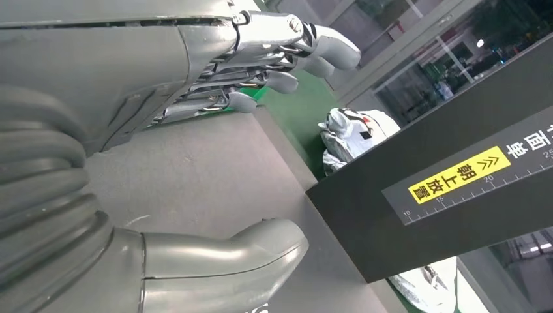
camera range to the point at (291,286) (cm): 29.0
the point at (114,212) observed depth (cm): 20.7
